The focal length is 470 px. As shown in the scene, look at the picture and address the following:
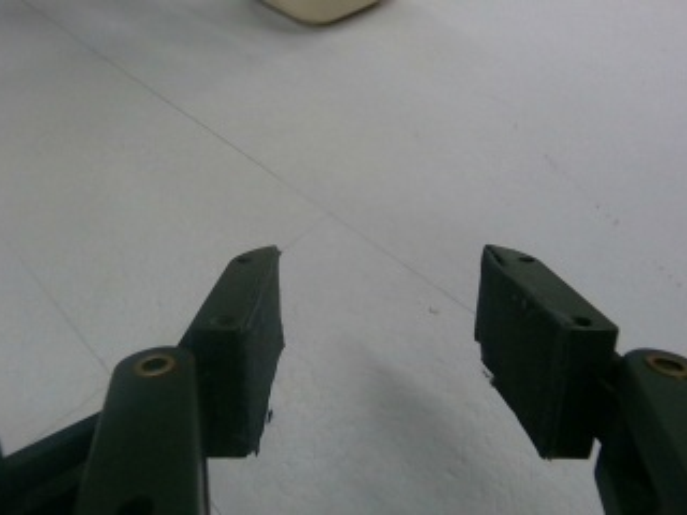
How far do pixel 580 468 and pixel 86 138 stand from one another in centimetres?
22.5

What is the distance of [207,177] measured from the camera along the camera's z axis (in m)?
0.19

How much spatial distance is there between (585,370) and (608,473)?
15 millimetres

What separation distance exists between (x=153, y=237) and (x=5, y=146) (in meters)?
0.10

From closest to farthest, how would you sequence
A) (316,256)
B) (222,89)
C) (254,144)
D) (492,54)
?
(316,256) < (254,144) < (222,89) < (492,54)

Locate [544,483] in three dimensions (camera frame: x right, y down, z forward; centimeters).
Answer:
(5.2, 5.9, 12.1)

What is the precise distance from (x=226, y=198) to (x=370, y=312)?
0.08 metres

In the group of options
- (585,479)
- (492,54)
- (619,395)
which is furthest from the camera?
(492,54)

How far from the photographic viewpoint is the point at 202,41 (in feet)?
0.85

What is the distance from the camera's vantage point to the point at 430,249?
16.9cm

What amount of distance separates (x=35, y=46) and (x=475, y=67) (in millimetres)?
245

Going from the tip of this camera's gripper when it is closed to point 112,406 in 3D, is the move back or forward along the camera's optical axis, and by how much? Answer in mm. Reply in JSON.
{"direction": "back", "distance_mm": 53}

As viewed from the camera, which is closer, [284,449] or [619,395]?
[619,395]

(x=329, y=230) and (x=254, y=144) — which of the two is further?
(x=254, y=144)

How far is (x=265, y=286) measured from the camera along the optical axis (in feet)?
0.29

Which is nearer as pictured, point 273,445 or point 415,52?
point 273,445

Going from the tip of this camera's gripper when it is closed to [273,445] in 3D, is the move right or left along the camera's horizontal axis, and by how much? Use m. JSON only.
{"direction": "left", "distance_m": 0.027}

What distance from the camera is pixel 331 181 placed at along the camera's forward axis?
0.19 meters

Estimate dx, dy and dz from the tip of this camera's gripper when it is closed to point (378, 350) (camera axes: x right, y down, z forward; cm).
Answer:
(0.3, 2.2, 3.2)

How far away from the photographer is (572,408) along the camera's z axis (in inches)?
2.79

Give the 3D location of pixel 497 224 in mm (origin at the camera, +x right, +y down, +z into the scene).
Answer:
(58, -13, 176)

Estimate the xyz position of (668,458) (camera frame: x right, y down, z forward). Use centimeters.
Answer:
(3.6, 2.2, 5.1)

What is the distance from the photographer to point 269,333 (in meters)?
0.09

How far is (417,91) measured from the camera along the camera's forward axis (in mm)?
230

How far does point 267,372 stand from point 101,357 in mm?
81

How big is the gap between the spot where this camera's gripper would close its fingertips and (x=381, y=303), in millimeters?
43

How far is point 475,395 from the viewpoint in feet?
0.44
